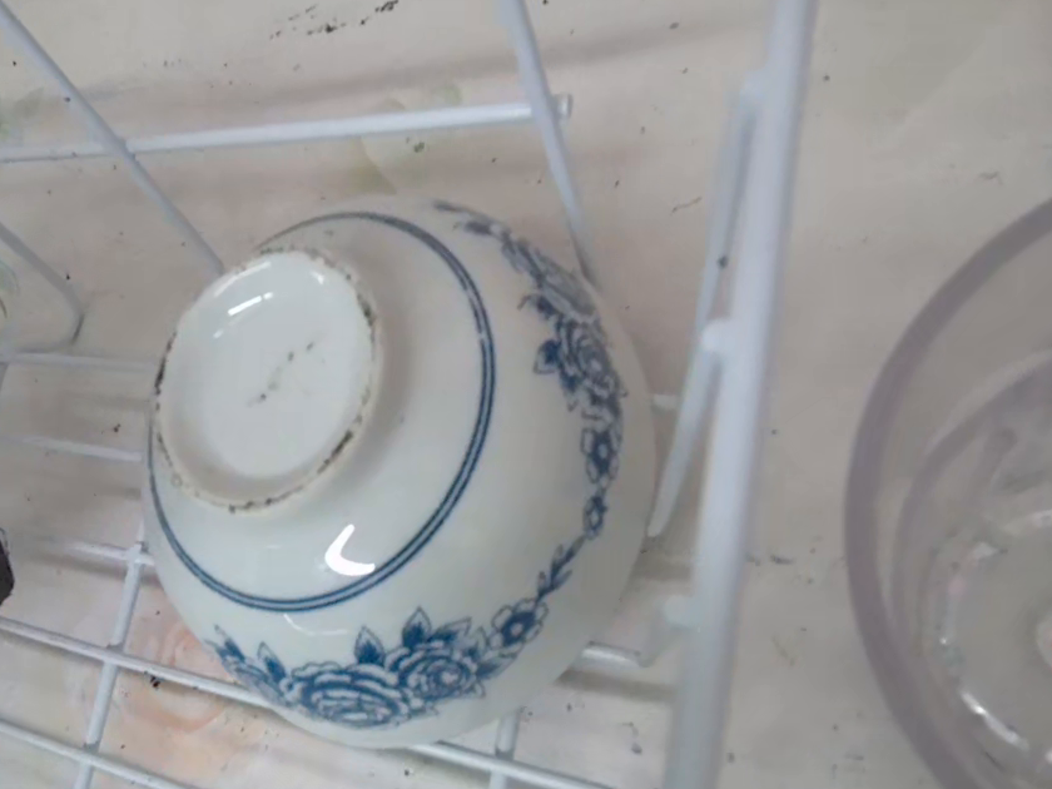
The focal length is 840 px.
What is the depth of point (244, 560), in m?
0.145
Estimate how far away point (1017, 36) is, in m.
0.186
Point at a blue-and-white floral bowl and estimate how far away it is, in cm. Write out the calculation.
Pixel: (403, 460)
Opposite edges: (242, 264), (556, 676)
Apparent span = sqrt((556 - 242)^2 + (676 - 264)^2) = 518 px
Real span: about 8.9 cm
Depth = focal length * real span / apparent span = 840 * 8.9 / 518 = 14.4 cm
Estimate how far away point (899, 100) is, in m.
0.194
